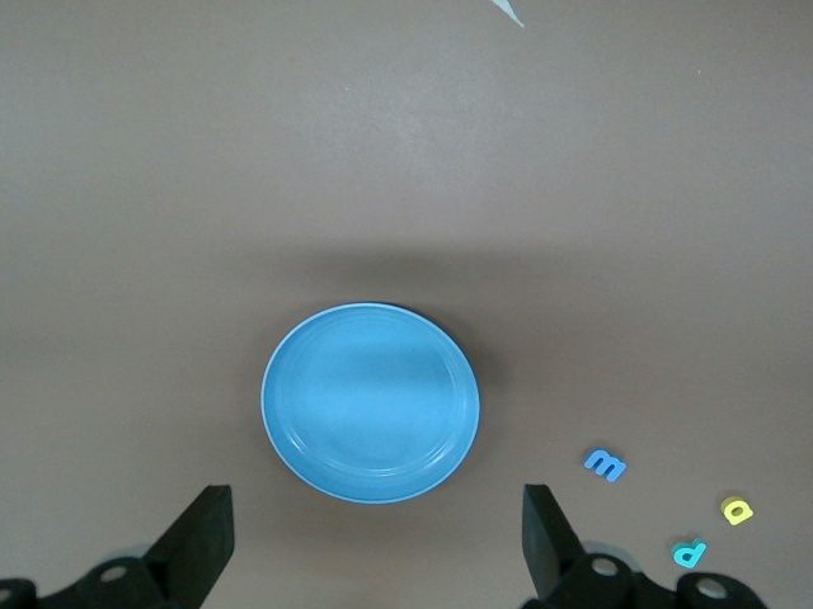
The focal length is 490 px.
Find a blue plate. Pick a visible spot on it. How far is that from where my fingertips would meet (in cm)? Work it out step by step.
Where the fingertips would meet: pixel (379, 495), depth ≈ 16.4 cm
Blue plate: pixel (371, 400), depth ≈ 46.3 cm
Ahead = object depth - fingertip depth = 46.3 - 16.4 = 29.9 cm
Right of the fingertips ≈ -2.6 cm
Down from the fingertips ≈ 2.3 cm
Straight-line distance = √(ahead² + right² + down²) = √(29.9² + (-2.6)² + 2.3²) = 30.1 cm
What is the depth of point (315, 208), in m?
0.427
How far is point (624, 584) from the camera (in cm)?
9.9
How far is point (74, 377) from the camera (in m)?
0.473
